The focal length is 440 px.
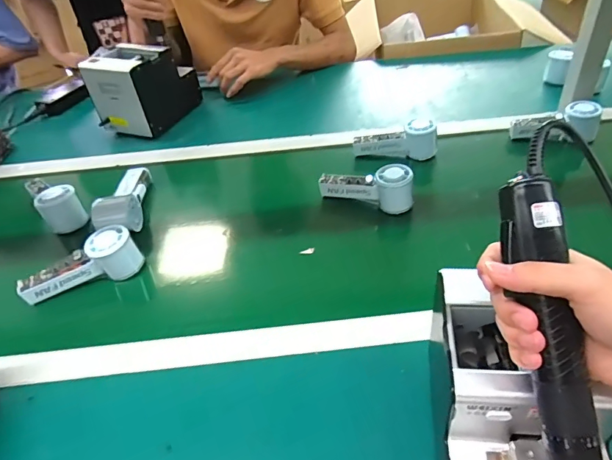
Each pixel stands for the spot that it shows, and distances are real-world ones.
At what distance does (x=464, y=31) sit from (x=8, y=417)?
1.554 m

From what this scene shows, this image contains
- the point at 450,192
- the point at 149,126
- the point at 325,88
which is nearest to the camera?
the point at 450,192

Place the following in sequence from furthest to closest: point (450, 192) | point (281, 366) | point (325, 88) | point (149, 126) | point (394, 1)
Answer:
1. point (394, 1)
2. point (325, 88)
3. point (149, 126)
4. point (450, 192)
5. point (281, 366)

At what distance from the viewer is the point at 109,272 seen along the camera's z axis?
64.8 cm

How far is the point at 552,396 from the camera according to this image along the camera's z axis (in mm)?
276

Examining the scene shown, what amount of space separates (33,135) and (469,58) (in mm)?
1040

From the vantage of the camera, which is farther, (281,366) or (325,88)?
(325,88)

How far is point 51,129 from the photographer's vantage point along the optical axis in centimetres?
99.4

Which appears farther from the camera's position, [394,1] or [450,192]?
[394,1]

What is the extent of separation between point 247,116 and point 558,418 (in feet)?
2.800

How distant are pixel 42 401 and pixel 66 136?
0.627 metres

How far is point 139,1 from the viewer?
0.914 meters

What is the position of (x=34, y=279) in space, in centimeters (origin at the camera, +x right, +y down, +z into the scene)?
(-36.0, 6.5, 62.9)

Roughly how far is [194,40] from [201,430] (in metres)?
1.037

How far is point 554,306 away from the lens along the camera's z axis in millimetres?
279

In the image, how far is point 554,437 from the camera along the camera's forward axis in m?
0.274

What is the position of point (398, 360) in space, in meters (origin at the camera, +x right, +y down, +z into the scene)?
(0.105, 0.145, 0.491)

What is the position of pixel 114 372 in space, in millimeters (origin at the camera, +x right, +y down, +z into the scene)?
(-218, 163, 537)

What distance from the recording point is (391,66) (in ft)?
3.603

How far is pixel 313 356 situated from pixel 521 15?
123.8 centimetres

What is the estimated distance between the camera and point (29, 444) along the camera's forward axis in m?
0.485

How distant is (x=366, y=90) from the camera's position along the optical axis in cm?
103.4
